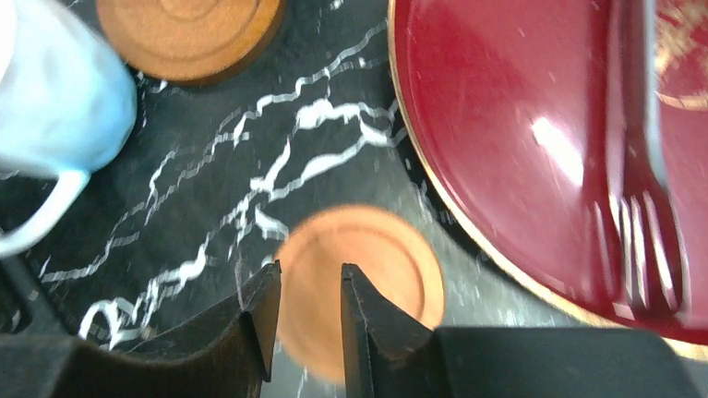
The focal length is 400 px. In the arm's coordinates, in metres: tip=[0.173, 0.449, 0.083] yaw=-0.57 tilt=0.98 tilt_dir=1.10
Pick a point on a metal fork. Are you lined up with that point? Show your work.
Metal fork: at (652, 251)
Where the gripper would land if lowered vertically: (328, 271)
Offset right in the image ≈ 0.141 m
Offset up in the image ≈ 0.007 m
Image right, in the arm's axes = (cos(yaw), sin(yaw)) = (cos(-0.57), sin(-0.57)) = (0.842, -0.540)
Image up, in the arm's axes = (-sin(yaw), cos(yaw)) = (0.540, 0.842)
Move = offset right · image right + offset up · image up = 0.141 · (0.842, -0.540) + 0.007 · (0.540, 0.842) = (0.123, -0.070) m
New position = tip + move = (0.173, 0.449) + (0.123, -0.070) = (0.296, 0.379) m
Distance to move = √(0.123² + (-0.070)²) = 0.142 m
Lined up (within 0.02 m)? 0.142 ≥ 0.02, so no
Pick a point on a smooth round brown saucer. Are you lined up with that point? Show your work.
Smooth round brown saucer: at (355, 235)
Where the gripper would land if lowered vertically: (328, 271)
Offset right in the image ≈ 0.014 m
Offset up in the image ≈ 0.019 m
Image right, in the arm's axes = (cos(yaw), sin(yaw)) = (cos(-0.57), sin(-0.57)) = (0.842, -0.540)
Image up, in the arm's axes = (-sin(yaw), cos(yaw)) = (0.540, 0.842)
Move = offset right · image right + offset up · image up = 0.014 · (0.842, -0.540) + 0.019 · (0.540, 0.842) = (0.022, 0.008) m
New position = tip + move = (0.173, 0.449) + (0.022, 0.008) = (0.195, 0.457) m
Distance to move = √(0.022² + 0.008²) = 0.023 m
Lined up (within 0.02 m)? 0.023 ≥ 0.02, so no
